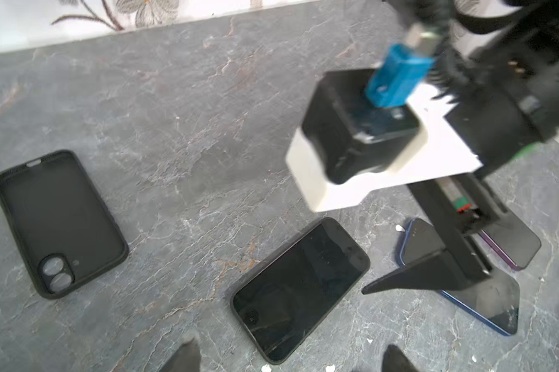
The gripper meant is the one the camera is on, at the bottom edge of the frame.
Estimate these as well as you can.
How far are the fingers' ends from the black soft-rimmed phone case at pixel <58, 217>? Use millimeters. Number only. 298
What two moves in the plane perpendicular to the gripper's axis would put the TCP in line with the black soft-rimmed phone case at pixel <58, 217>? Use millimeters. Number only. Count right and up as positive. [-230, -55]
